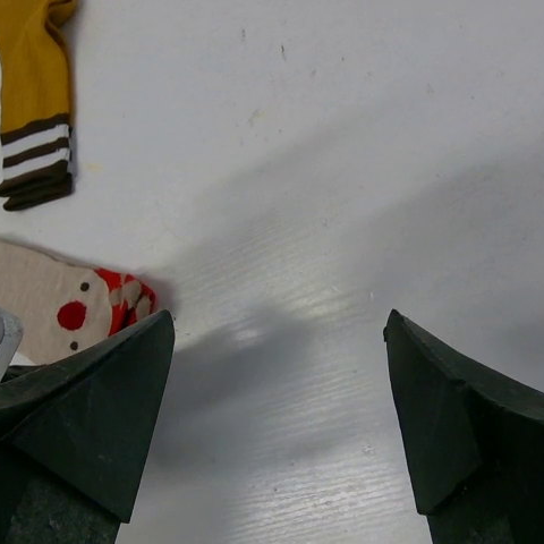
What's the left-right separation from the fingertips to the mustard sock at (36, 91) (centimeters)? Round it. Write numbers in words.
twenty-one centimetres left

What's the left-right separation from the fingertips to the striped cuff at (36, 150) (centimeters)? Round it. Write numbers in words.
twenty-one centimetres left

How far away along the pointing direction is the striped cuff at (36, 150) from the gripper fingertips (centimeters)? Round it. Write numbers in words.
twenty-two centimetres

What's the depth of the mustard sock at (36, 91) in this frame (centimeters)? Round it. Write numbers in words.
thirty-seven centimetres

